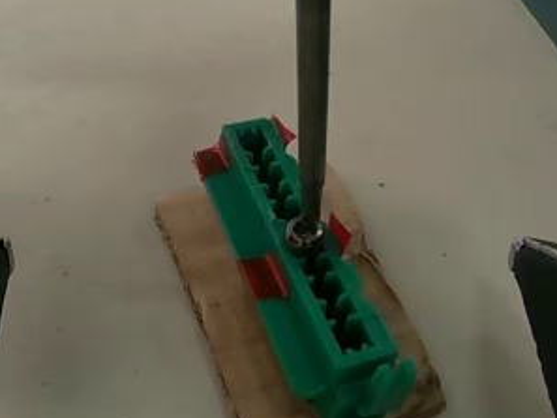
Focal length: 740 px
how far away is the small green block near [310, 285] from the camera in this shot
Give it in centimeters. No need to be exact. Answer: about 9 cm
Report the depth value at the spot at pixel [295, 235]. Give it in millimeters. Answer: about 95 mm
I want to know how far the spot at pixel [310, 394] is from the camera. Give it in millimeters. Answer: about 92 mm
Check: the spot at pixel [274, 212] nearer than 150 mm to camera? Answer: yes
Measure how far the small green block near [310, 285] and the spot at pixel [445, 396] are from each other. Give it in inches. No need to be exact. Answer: about 1 in
